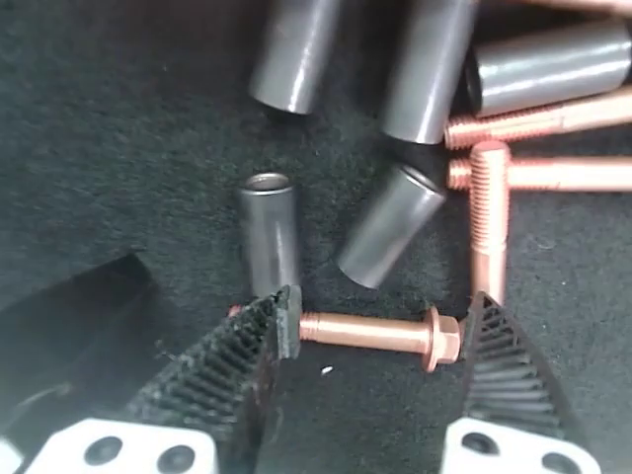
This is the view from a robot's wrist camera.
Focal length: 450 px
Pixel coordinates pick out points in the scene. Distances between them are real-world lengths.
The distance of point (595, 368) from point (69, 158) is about 21.1 cm.
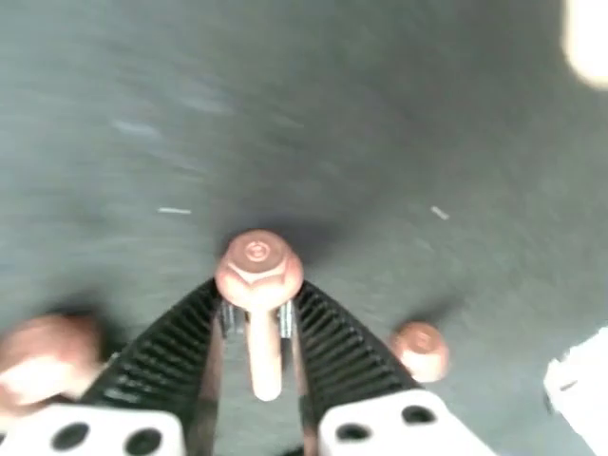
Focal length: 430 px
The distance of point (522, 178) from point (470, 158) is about 2.4 cm.
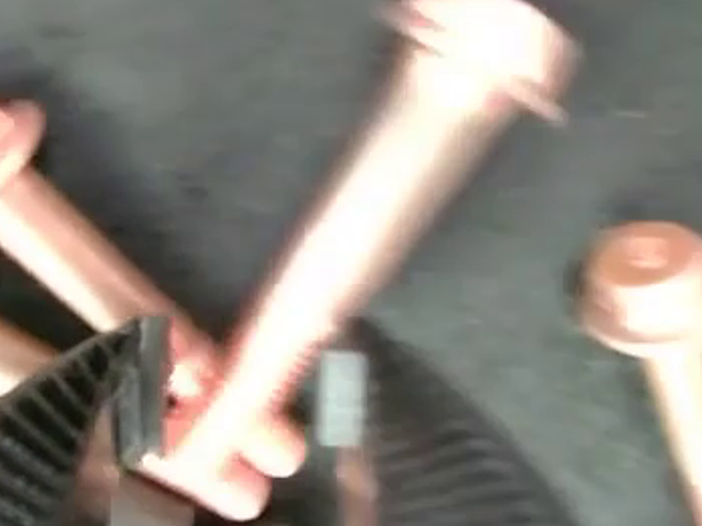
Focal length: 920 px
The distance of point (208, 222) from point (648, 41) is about 6.3 cm.
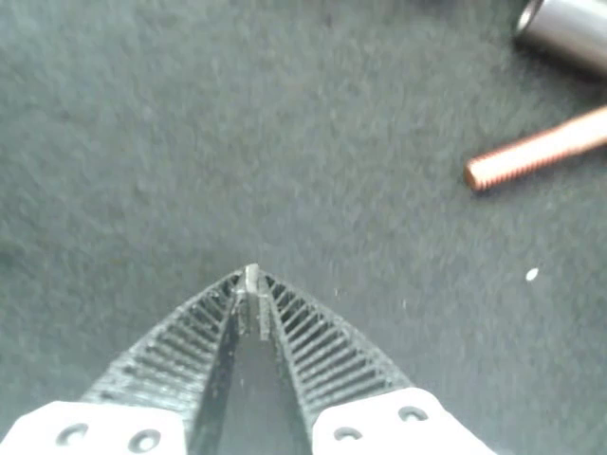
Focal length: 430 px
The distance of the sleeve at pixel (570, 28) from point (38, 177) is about 16.2 cm.
